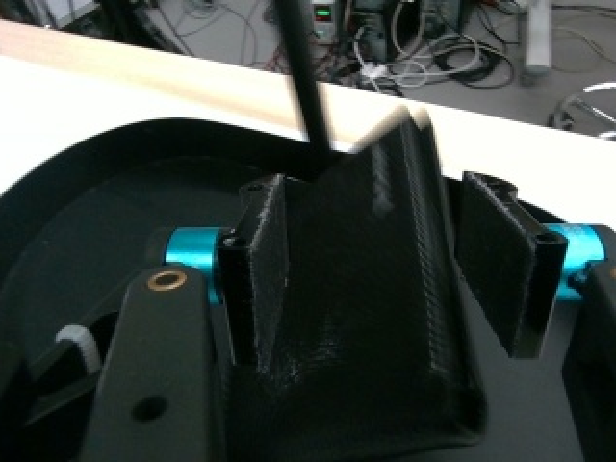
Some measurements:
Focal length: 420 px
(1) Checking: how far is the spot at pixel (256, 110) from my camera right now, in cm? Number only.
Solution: 28.5
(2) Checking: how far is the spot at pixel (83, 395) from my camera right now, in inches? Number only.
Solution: 2.5
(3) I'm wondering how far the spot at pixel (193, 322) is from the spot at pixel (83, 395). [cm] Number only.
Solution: 1.9
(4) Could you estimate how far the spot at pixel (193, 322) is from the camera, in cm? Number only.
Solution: 6.6
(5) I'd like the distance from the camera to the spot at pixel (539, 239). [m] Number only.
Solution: 0.076
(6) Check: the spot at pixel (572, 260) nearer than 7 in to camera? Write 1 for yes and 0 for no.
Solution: 1
